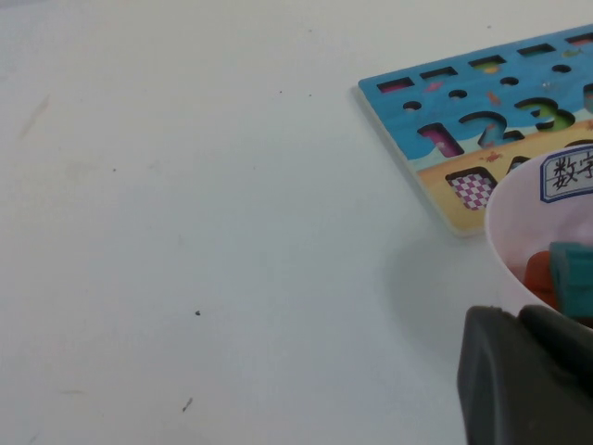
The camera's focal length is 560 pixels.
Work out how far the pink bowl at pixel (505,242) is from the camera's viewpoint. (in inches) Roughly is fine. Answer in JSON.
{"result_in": 11}

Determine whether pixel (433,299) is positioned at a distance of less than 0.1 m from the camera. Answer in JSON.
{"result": false}

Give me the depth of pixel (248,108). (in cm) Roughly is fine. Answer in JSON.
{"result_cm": 45}

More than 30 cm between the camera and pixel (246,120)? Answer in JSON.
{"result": true}

